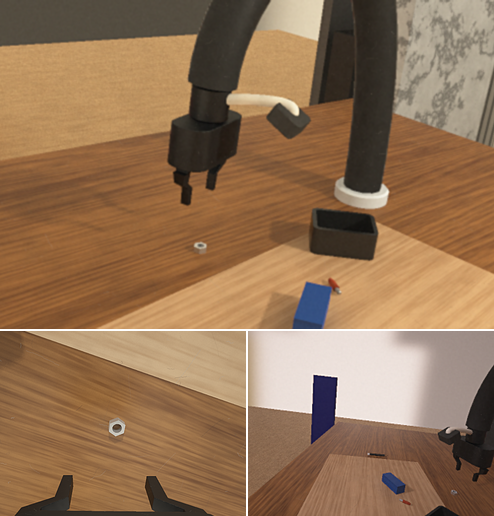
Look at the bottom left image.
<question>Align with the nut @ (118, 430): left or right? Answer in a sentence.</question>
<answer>To bring the tool in line with the nut @ (118, 430), nudge it right.</answer>
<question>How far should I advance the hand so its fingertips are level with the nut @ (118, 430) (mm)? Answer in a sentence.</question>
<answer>Only counting the approach direction, the nut @ (118, 430) is forward of the fingertip plane by 69 mm.</answer>
